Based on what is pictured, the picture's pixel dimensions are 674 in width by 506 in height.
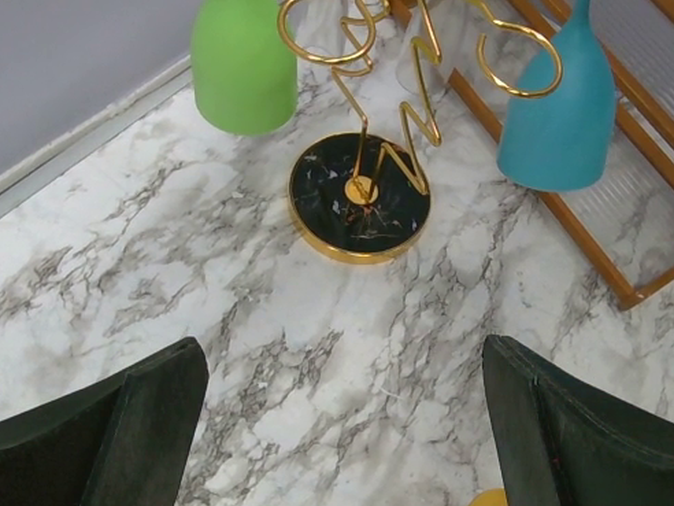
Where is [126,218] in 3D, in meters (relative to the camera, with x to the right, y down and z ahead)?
(-0.213, -0.034, 0.559)

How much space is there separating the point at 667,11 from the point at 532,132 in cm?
30.6

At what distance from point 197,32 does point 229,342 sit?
27.0 cm

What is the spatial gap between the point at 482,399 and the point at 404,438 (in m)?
0.088

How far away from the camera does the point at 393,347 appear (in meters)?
0.526

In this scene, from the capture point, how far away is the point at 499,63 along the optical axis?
71.0 cm

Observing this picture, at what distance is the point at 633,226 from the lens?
620 millimetres

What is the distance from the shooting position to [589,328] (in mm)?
557

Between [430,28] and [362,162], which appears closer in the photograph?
[430,28]

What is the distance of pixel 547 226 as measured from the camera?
0.608 meters

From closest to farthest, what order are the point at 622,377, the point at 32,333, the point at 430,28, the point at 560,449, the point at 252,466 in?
1. the point at 560,449
2. the point at 430,28
3. the point at 252,466
4. the point at 32,333
5. the point at 622,377

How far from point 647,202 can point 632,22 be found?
0.207m

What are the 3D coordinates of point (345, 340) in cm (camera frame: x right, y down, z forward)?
(0.9, 8.6, 52.5)

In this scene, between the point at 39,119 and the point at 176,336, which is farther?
the point at 39,119

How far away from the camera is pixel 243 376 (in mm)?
500

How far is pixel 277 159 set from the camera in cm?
60.9

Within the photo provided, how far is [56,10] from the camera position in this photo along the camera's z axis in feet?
1.662

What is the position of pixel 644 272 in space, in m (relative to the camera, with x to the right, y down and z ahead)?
(0.354, 0.022, 0.594)

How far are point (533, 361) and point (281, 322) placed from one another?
42.4 cm

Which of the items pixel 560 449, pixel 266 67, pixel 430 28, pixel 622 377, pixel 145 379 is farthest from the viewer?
pixel 622 377

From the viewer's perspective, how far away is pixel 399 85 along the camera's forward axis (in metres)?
0.675

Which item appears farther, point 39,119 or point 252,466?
point 39,119

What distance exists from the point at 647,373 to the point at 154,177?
0.562m
